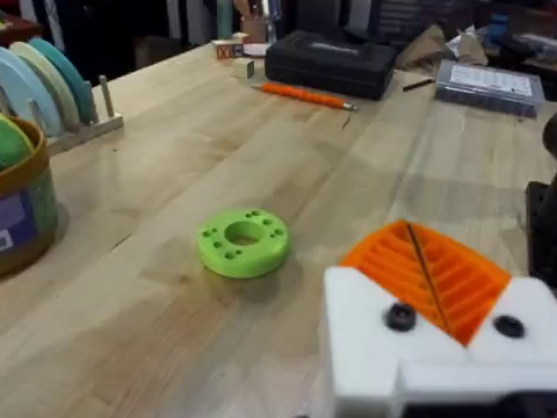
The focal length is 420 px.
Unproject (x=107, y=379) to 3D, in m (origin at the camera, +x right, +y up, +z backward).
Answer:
(-0.120, -0.120, -0.306)

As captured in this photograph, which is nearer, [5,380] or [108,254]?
[5,380]

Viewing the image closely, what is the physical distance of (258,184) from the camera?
522mm

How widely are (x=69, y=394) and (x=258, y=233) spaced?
0.203 metres

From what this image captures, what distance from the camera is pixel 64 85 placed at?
0.537m

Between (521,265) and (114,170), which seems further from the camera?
(114,170)

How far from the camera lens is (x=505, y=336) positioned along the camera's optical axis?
0.343 ft

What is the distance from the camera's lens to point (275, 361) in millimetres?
321

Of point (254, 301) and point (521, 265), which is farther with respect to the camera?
point (521, 265)

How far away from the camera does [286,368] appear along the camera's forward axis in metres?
0.316

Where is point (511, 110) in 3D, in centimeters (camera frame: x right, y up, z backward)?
(42.6, 17.9, -74.8)

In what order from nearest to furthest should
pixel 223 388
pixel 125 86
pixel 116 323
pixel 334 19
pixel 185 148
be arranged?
pixel 223 388, pixel 116 323, pixel 185 148, pixel 125 86, pixel 334 19

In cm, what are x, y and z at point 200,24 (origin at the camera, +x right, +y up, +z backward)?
(-46.3, 109.8, -257.3)

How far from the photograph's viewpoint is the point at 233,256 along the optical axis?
38.9cm

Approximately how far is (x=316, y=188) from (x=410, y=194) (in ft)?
0.385

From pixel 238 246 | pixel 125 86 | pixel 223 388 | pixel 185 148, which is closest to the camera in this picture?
pixel 223 388

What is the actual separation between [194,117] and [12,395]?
18.30 inches

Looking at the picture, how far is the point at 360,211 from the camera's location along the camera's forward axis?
19.00 inches

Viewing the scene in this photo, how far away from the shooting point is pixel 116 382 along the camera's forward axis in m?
0.305

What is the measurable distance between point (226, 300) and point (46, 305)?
145 millimetres

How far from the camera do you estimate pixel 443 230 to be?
1.512ft

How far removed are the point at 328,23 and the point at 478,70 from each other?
1.147 m

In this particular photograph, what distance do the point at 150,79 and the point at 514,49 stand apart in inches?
46.31
